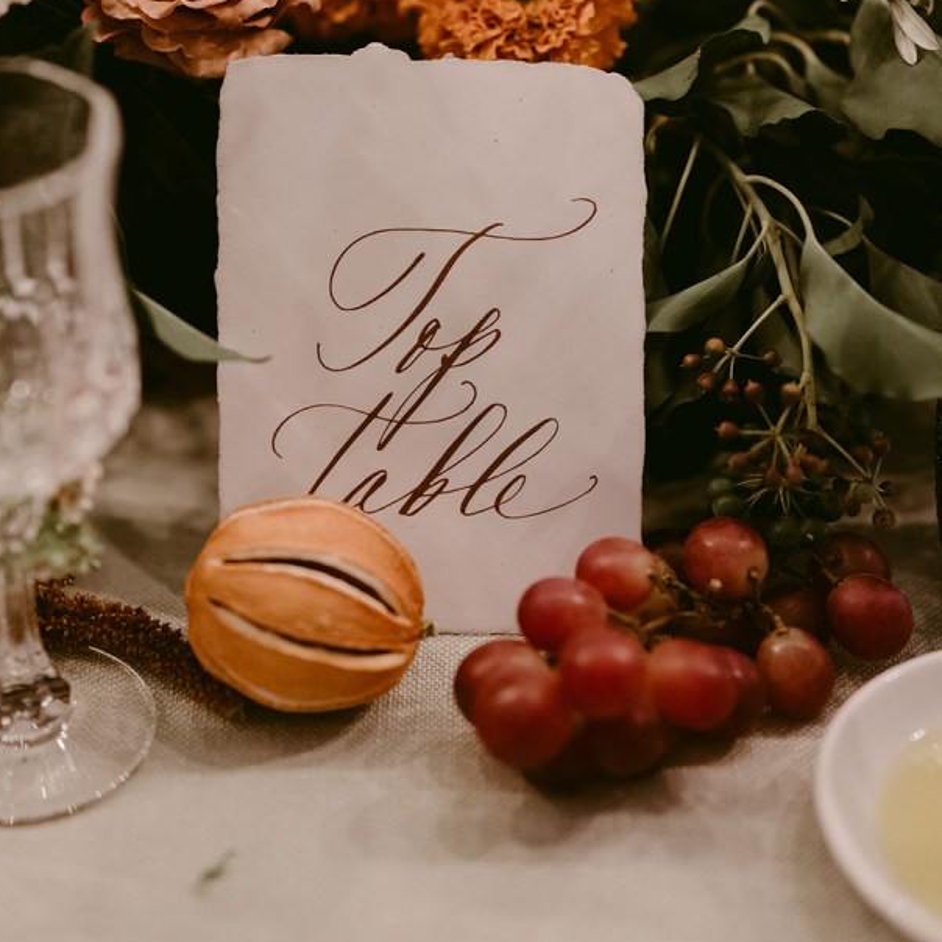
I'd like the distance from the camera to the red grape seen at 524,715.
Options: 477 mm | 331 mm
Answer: 477 mm
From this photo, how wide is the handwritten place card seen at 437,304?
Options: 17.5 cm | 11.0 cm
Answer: 11.0 cm
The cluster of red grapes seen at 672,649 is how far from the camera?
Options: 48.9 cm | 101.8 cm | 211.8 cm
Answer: 48.9 cm
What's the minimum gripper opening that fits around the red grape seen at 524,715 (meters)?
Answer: 0.024 m.
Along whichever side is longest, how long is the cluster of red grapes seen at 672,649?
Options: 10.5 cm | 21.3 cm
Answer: 10.5 cm
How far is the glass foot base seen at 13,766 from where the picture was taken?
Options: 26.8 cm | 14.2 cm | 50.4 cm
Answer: 50.4 cm
